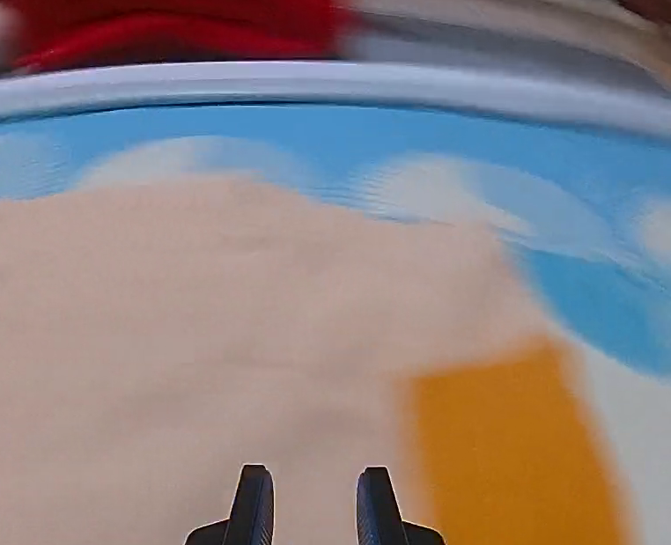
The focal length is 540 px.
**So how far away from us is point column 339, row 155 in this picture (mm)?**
612 mm

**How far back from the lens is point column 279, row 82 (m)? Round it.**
0.75 m

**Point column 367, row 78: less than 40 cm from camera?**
no

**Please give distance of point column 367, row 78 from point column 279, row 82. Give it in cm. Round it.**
14 cm

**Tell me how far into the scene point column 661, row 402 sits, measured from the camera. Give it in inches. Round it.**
14 in

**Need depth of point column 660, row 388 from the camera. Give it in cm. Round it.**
37 cm

